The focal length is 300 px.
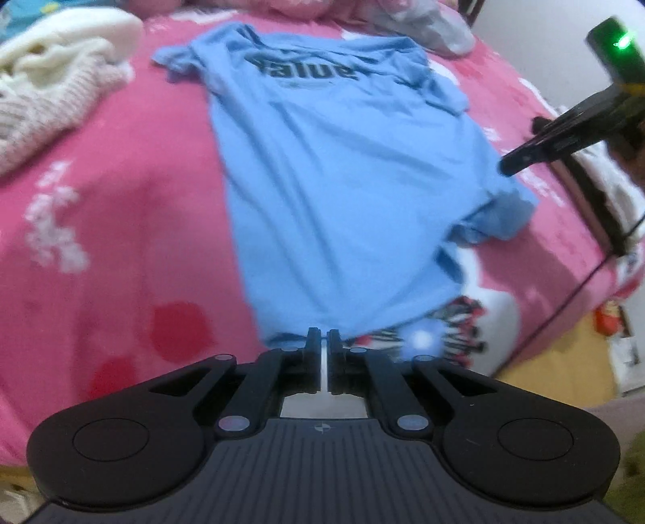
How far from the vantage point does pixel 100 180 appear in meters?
0.219

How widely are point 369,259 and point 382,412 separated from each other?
0.157 m

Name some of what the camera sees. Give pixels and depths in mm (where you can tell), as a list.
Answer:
- yellow floor (564, 362)
- grey garment (435, 28): 446 mm
- light blue T-shirt (343, 181): 249 mm
- pink bed cover (120, 201): 214 mm

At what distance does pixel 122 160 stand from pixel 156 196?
0.244ft

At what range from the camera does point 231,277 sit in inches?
8.05

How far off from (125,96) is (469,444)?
0.457m

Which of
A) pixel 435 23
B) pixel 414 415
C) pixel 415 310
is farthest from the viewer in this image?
pixel 435 23

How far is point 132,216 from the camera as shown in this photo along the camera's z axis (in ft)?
0.688

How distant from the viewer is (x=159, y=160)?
0.788ft

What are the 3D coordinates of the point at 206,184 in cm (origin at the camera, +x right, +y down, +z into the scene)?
(-10.0, -7.0, 23.7)

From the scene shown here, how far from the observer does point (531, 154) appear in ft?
0.613

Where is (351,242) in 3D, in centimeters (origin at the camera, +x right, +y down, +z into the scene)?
(2.2, -1.6, 22.0)

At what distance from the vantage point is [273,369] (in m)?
0.087

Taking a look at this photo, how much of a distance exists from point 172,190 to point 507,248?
0.324m

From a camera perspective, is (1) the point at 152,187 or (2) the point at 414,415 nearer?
(2) the point at 414,415

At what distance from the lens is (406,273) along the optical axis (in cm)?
21.4

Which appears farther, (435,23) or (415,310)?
(435,23)

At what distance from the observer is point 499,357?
204 millimetres
